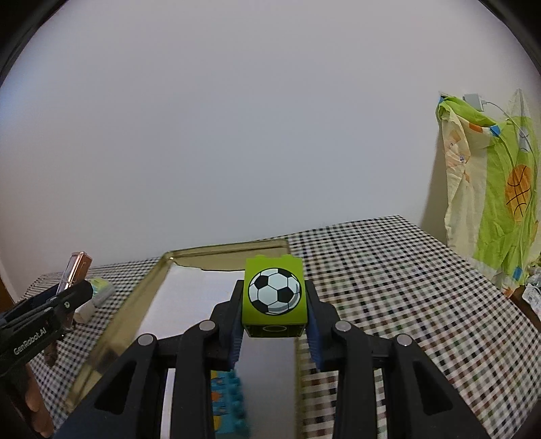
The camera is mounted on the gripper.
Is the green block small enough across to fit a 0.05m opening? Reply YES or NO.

YES

